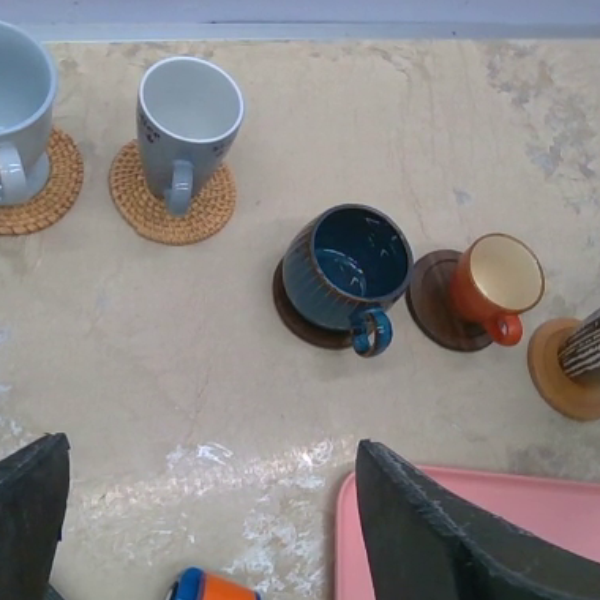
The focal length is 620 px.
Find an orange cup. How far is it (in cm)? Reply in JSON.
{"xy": [496, 285], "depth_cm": 45.1}
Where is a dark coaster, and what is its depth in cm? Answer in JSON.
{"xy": [430, 307], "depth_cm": 49.6}
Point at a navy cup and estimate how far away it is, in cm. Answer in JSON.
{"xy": [349, 264], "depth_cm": 48.2}
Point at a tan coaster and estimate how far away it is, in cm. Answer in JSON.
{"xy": [37, 213], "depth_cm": 44.3}
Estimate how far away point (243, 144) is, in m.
0.513
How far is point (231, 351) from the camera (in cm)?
45.0
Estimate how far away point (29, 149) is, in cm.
37.9
